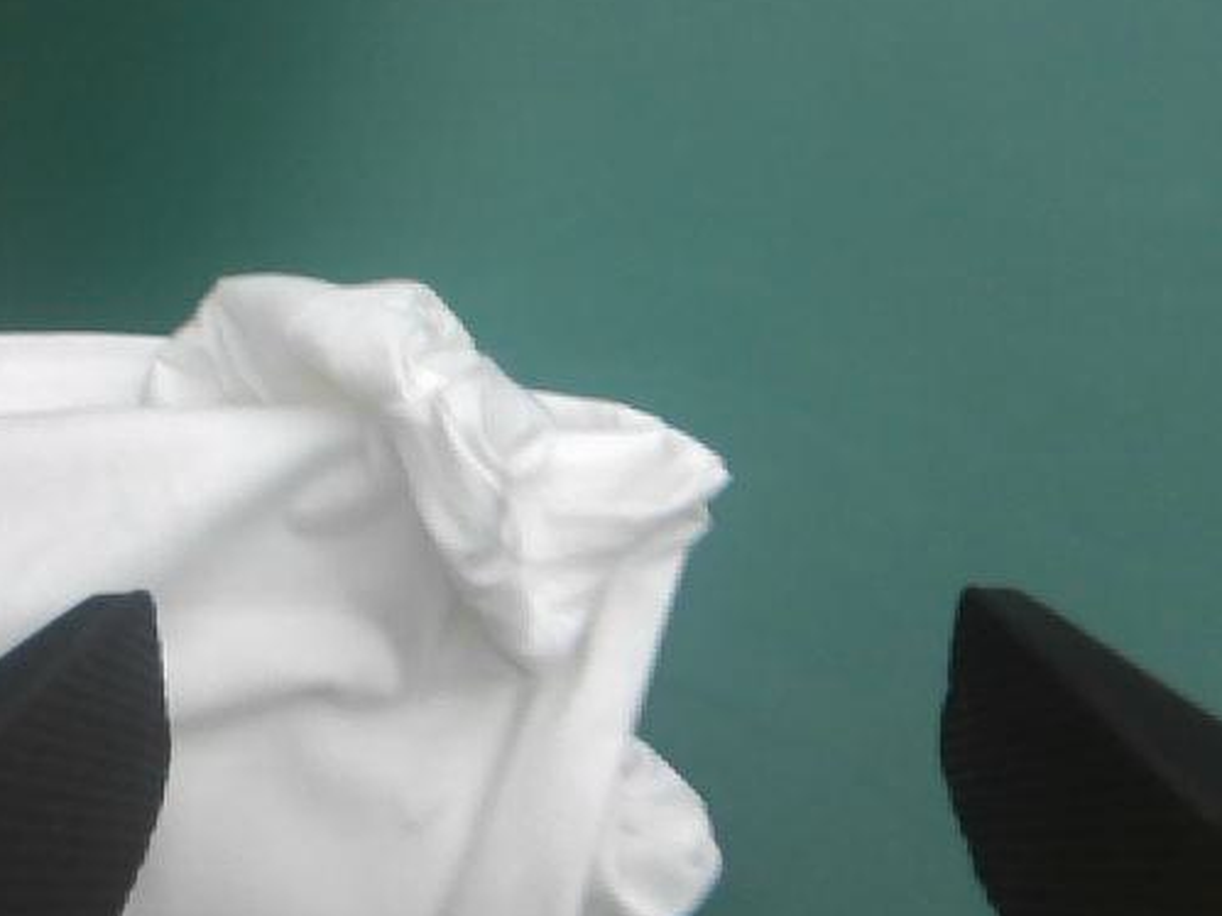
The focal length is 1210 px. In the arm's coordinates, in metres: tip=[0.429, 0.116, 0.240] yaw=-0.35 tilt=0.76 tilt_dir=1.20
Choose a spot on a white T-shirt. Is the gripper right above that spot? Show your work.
White T-shirt: at (407, 559)
Spot straight below the gripper: (519, 775)
Error right in the picture ~ -0.026 m
Error up in the picture ~ 0.042 m
Picture right, in the arm's axes = (cos(yaw), sin(yaw)) = (cos(-0.35), sin(-0.35)) = (0.939, -0.343)
Picture up, in the arm's axes = (-sin(yaw), cos(yaw)) = (0.343, 0.939)
Move = error right * picture right + error up * picture up = -0.026 * (0.939, -0.343) + 0.042 * (0.343, 0.939) = (-0.010, 0.048) m
New position = tip + move = (0.429, 0.116) + (-0.010, 0.048) = (0.419, 0.164) m
Distance to move = sqrt((-0.010)**2 + 0.048**2) = 0.049 m
Lined up (within 0.02 m)? 0.049 >= 0.02, so no
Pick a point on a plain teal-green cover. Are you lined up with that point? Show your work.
Plain teal-green cover: at (875, 155)
Spot straight below the gripper: (519, 775)
Error right in the picture ~ 0.091 m
Error up in the picture ~ 0.159 m
Picture right, in the arm's axes = (cos(yaw), sin(yaw)) = (cos(-0.35), sin(-0.35)) = (0.939, -0.343)
Picture up, in the arm's axes = (-sin(yaw), cos(yaw)) = (0.343, 0.939)
Move = error right * picture right + error up * picture up = 0.091 * (0.939, -0.343) + 0.159 * (0.343, 0.939) = (0.140, 0.118) m
New position = tip + move = (0.429, 0.116) + (0.140, 0.118) = (0.569, 0.234) m
Distance to move = sqrt(0.140**2 + 0.118**2) = 0.183 m
Lined up (within 0.02 m)? 0.183 >= 0.02, so no
